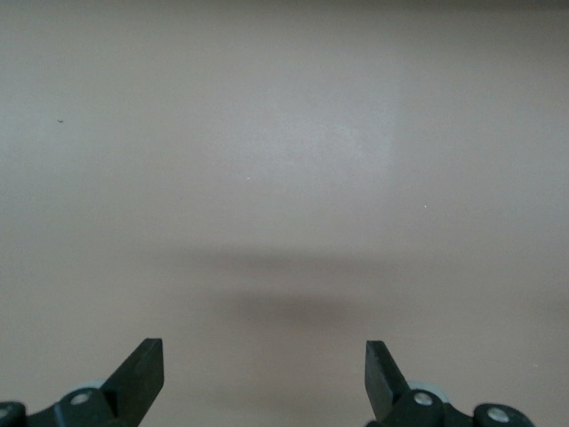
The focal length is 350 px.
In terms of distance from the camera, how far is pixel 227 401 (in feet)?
1.826

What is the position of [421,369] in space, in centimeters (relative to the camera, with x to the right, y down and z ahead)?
(21.2, 24.0, 53.9)

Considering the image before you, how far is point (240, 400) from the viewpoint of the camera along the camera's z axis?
0.556 metres

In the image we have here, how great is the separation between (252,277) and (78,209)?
293mm

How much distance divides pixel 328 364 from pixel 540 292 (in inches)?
13.45

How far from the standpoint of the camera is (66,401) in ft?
0.339

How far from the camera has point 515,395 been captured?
0.537 m

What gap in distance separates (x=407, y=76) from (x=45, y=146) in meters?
0.556

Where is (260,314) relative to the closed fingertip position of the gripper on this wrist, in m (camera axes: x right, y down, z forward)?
(-0.032, 0.090, 0.376)

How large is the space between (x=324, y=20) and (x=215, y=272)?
0.407m

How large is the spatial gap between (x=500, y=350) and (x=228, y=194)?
19.08 inches

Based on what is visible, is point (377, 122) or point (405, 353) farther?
point (405, 353)

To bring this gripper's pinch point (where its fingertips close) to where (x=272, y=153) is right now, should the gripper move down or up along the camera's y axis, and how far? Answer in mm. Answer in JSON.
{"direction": "up", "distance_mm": 157}

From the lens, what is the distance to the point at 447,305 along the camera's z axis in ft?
1.729

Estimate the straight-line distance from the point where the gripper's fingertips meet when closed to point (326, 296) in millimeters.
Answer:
380

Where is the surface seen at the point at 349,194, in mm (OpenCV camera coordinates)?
(94, -34, 516)

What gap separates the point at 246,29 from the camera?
1.634 feet

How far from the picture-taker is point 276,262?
1.742ft

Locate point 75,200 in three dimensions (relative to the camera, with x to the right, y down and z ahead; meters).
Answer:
(-0.331, -0.026, 0.534)

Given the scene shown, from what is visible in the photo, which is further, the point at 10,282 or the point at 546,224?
the point at 10,282

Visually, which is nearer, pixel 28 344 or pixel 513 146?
pixel 513 146

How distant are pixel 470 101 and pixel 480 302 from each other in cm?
30.1

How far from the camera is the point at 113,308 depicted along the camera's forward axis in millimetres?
549

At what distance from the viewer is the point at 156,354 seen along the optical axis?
14.4 cm

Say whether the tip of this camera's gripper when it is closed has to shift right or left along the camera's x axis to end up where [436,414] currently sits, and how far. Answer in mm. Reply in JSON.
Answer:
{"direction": "right", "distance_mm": 53}
